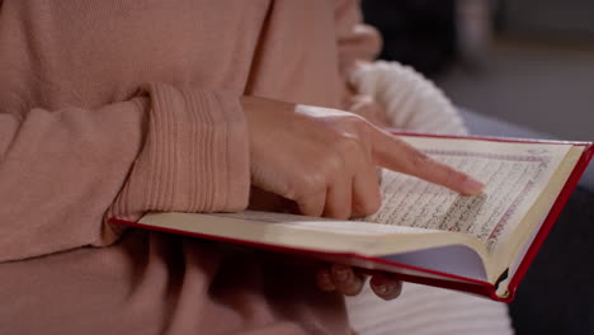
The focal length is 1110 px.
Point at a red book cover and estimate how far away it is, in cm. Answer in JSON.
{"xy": [415, 270], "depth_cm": 61.4}
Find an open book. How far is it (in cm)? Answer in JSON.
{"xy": [429, 218], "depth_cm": 75.1}
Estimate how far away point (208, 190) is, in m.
0.70
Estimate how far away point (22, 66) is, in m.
0.76
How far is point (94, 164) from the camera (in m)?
0.70
